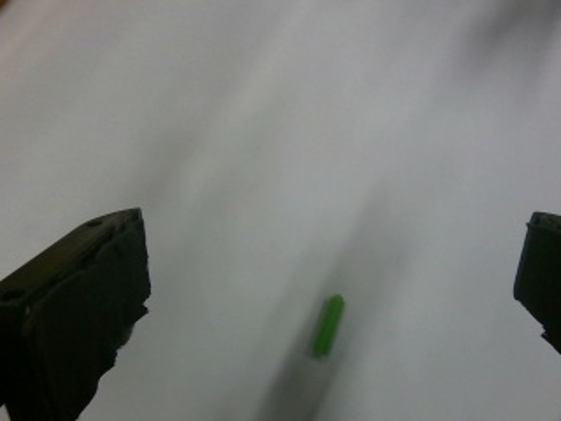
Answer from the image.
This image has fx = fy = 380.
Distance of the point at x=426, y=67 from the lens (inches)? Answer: 7.8 in
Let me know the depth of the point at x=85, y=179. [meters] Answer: 0.176 m
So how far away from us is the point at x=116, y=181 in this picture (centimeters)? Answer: 17.6 cm
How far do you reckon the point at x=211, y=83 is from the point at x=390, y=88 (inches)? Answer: 3.6 in
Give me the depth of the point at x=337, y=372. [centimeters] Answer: 15.5 cm
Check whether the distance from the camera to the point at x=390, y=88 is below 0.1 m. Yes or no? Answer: no
